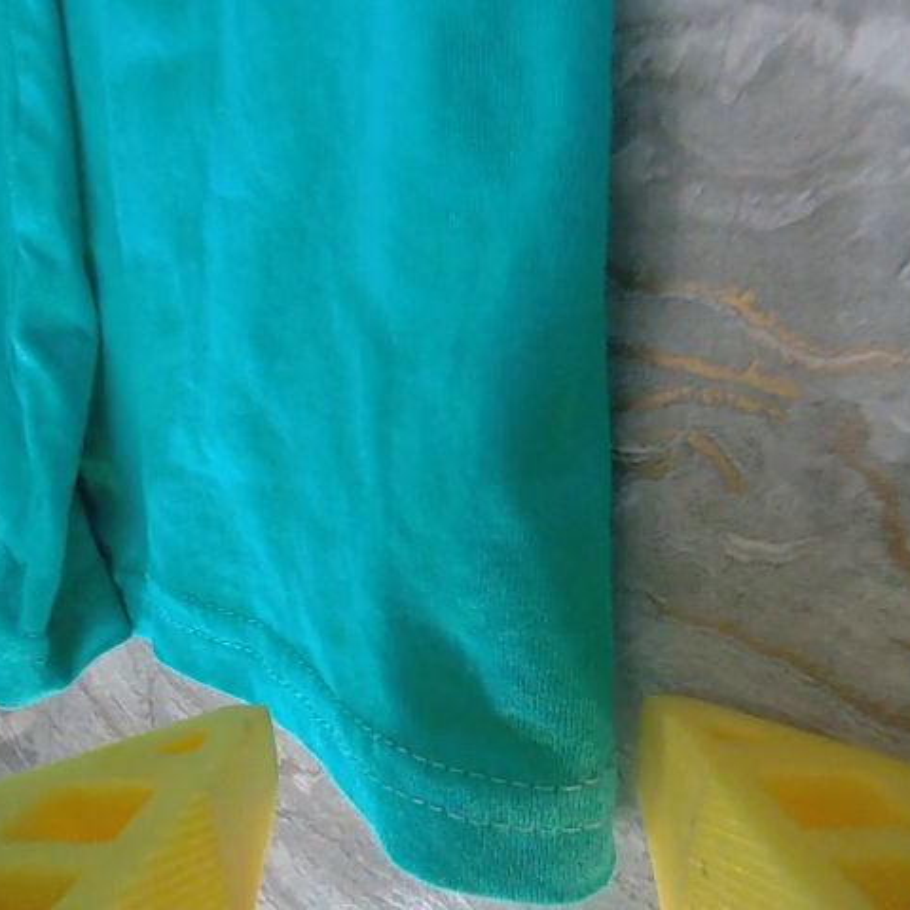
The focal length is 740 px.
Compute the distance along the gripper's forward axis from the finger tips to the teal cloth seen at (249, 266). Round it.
5 cm.
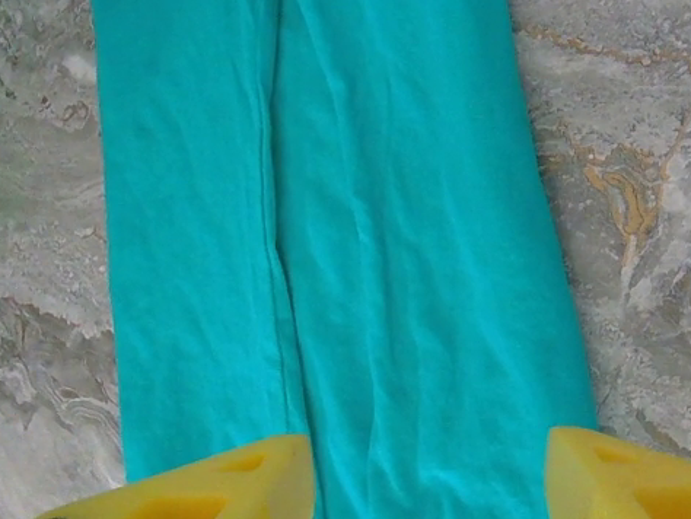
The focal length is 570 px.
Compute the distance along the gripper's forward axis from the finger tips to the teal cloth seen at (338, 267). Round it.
13 cm.
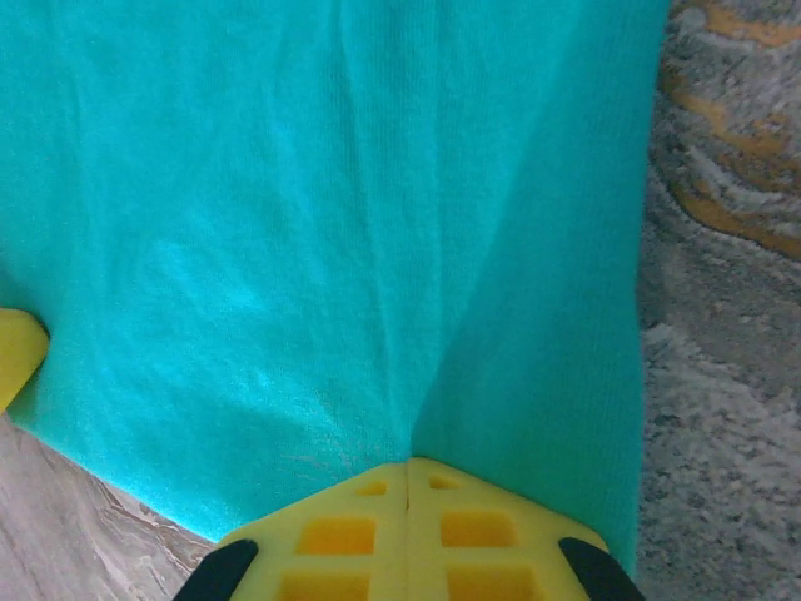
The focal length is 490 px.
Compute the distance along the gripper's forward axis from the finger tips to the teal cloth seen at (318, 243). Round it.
3 cm.
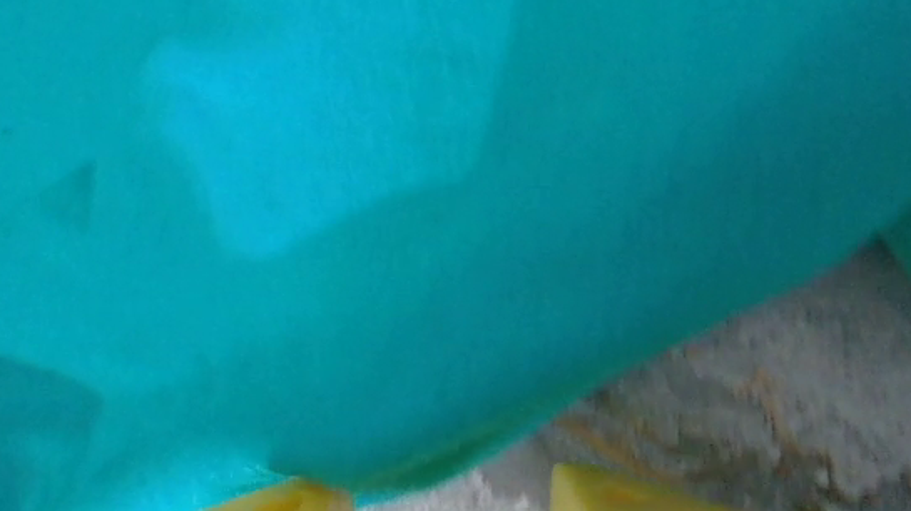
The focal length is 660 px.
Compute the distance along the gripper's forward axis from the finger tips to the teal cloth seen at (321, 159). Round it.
6 cm.
